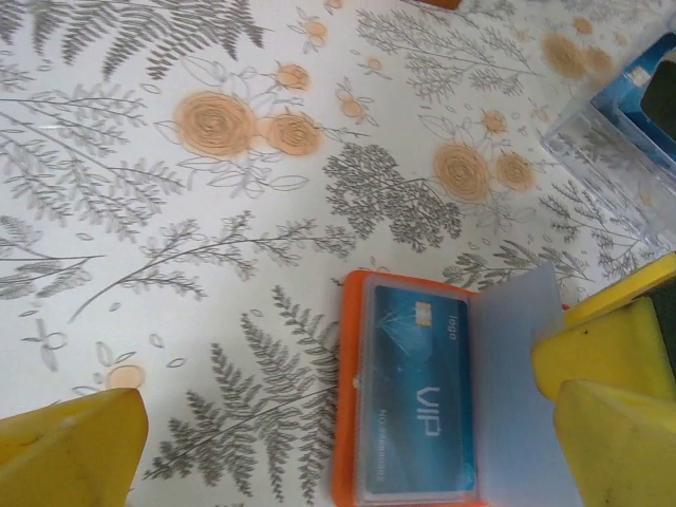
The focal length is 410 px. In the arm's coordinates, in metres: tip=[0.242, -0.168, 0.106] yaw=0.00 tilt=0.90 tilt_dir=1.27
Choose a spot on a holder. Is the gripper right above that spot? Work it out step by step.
Holder: pixel (350, 401)
Spot straight below the gripper: (274, 414)
Offset right in the image ≈ 0.031 m
Offset up in the image ≈ 0.004 m
Image right, in the arm's axes = (cos(yaw), sin(yaw)) = (cos(0.00), sin(0.00)) = (1.000, 0.000)
Image up, in the arm's axes = (-sin(yaw), cos(yaw)) = (0.000, 1.000)
Move = offset right * image right + offset up * image up = 0.031 * (1.000, 0.000) + 0.004 * (0.000, 1.000) = (0.031, 0.004) m
Target = tip + move = (0.242, -0.168) + (0.031, 0.004) = (0.273, -0.164) m
Distance to move = sqrt(0.031^2 + 0.004^2) = 0.031 m
Lined up (within 0.02 m)? 0.031 >= 0.02, so no
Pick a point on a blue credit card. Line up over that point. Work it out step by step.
Blue credit card: pixel (417, 392)
Spot straight below the gripper: (274, 414)
Offset right in the image ≈ 0.060 m
Offset up in the image ≈ 0.008 m
Image right, in the arm's axes = (cos(yaw), sin(yaw)) = (cos(0.00), sin(0.00)) = (1.000, 0.000)
Image up, in the arm's axes = (-sin(yaw), cos(yaw)) = (0.000, 1.000)
Move = offset right * image right + offset up * image up = 0.060 * (1.000, 0.000) + 0.008 * (0.000, 1.000) = (0.060, 0.008) m
Target = tip + move = (0.242, -0.168) + (0.060, 0.008) = (0.302, -0.160) m
Distance to move = sqrt(0.060^2 + 0.008^2) = 0.061 m
Lined up before moving (within 0.02 m)? 0.061 >= 0.02, so no
